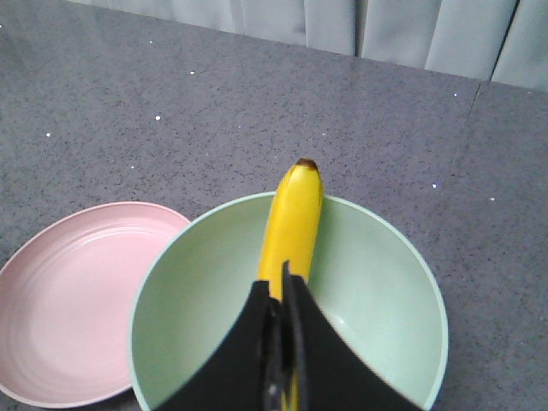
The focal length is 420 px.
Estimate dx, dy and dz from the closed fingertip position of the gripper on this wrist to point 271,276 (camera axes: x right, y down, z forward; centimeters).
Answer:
(-0.3, 2.7, 19.0)

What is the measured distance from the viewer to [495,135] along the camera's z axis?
0.520m

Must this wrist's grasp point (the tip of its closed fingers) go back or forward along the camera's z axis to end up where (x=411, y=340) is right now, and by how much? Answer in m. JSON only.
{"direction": "forward", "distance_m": 0.167}

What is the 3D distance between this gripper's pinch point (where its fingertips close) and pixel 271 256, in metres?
0.192

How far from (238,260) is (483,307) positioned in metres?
0.213

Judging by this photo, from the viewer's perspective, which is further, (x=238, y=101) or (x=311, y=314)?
(x=238, y=101)

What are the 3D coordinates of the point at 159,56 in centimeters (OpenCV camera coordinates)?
(-18.6, -23.1, 70.7)

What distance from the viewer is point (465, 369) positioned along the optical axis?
0.329 meters

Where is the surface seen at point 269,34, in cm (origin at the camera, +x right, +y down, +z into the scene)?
(-0.4, -27.3, 71.9)

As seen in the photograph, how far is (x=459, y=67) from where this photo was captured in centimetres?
60.8

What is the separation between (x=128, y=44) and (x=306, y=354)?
0.772 meters

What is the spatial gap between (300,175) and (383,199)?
7.31 inches

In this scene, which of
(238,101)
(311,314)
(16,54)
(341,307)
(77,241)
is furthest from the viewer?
(16,54)

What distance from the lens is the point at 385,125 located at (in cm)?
54.7

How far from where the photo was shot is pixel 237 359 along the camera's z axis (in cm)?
7.6

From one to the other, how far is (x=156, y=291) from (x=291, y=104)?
1.217ft

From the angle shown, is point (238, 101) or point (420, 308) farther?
point (238, 101)

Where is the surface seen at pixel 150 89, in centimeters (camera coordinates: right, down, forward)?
(-18.3, -16.0, 63.9)

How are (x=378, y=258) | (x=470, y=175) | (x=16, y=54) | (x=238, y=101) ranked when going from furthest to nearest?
(x=16, y=54)
(x=238, y=101)
(x=470, y=175)
(x=378, y=258)

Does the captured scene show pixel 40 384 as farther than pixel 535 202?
No

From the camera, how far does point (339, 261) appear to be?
0.352 meters

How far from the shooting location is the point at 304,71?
2.131ft

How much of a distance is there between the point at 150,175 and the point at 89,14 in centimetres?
52.2

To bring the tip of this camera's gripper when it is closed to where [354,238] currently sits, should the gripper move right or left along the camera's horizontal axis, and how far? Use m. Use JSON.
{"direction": "right", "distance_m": 0.063}

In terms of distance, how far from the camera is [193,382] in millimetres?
69

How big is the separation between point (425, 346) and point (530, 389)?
121 mm

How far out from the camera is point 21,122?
59.7cm
